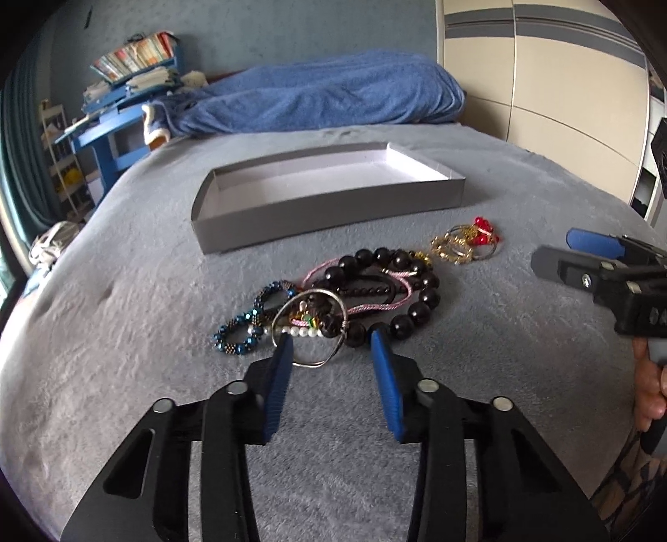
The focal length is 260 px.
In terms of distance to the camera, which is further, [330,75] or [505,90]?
[505,90]

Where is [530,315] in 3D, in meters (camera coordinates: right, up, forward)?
(0.143, -0.029, 0.145)

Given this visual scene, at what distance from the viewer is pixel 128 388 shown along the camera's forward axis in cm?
11.2

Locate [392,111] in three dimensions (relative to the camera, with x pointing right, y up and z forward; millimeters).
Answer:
(235, 663, 863)

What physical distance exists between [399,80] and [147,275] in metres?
1.14

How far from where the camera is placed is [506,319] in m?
0.15

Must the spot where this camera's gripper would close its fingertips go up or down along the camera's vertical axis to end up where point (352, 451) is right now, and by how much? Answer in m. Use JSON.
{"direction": "down", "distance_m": 0.044}

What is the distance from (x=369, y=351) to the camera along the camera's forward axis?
0.14m

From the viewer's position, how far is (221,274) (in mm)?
198

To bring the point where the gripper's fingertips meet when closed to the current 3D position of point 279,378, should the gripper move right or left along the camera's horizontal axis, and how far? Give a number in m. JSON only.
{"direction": "left", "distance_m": 0.019}

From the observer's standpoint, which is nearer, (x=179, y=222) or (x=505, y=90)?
(x=179, y=222)

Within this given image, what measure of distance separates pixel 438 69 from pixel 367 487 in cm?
136.8

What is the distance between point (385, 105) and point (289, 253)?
3.168 ft

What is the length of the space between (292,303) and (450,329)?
100 millimetres

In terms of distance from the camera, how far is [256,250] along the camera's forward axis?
222 millimetres

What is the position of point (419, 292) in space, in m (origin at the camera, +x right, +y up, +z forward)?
(0.060, -0.012, 0.173)

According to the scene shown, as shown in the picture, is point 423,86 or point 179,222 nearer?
point 179,222

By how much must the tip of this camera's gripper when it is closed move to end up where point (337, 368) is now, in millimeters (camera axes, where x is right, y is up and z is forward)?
(2, -15, 2)

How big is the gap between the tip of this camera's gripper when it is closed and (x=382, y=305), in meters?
0.04

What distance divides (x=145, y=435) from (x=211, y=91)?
141.6 centimetres

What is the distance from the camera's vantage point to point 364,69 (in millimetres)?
897

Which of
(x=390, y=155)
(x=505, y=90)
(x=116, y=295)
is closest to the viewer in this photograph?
(x=116, y=295)

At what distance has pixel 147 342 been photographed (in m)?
0.14

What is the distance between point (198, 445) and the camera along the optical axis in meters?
0.10

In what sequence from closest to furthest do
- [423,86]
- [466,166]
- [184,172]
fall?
[466,166]
[184,172]
[423,86]

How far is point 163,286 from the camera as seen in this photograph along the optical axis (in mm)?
189

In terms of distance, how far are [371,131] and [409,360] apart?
0.77 meters
